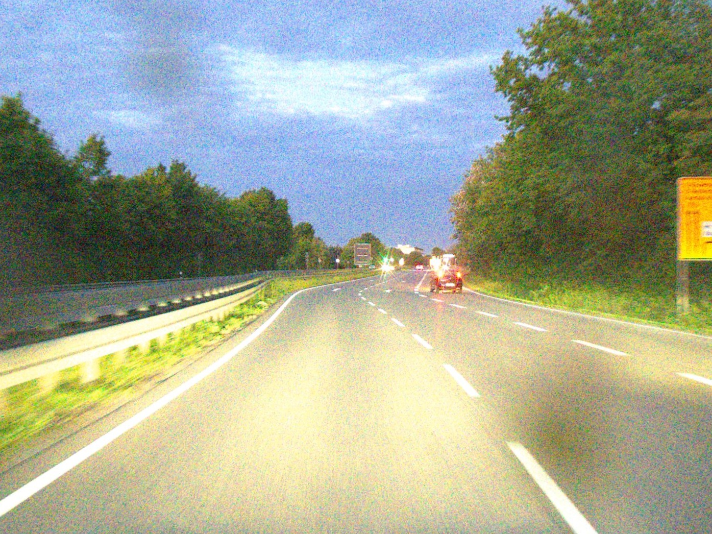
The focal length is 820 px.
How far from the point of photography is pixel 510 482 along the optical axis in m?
6.11

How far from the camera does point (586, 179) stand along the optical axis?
1641 inches

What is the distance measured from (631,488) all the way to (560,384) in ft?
18.8

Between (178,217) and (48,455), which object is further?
(178,217)

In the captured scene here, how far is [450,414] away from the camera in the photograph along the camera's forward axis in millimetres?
8973

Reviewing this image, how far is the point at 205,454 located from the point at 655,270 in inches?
1227

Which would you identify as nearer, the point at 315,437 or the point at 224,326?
the point at 315,437

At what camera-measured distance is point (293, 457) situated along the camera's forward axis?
267 inches

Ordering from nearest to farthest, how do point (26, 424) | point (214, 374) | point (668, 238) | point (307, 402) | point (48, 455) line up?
point (48, 455), point (26, 424), point (307, 402), point (214, 374), point (668, 238)

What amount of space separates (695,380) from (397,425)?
6925 millimetres

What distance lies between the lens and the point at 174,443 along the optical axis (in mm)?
7160

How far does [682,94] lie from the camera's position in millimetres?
39185

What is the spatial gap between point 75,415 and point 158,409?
2.83 feet

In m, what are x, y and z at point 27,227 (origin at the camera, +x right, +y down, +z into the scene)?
(-17.49, -1.99, 43.61)

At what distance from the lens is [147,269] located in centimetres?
7096

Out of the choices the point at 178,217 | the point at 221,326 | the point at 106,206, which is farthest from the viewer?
the point at 178,217

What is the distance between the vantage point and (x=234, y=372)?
39.0ft

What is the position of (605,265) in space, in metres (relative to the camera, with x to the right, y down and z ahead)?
(12.84, -0.05, 42.67)

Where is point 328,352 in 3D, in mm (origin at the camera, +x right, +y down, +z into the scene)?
(-501, 1488, 15050)

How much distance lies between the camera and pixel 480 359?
1463 centimetres

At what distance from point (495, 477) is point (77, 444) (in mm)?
3505

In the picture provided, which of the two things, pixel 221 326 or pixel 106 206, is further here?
pixel 106 206

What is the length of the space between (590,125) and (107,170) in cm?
3422
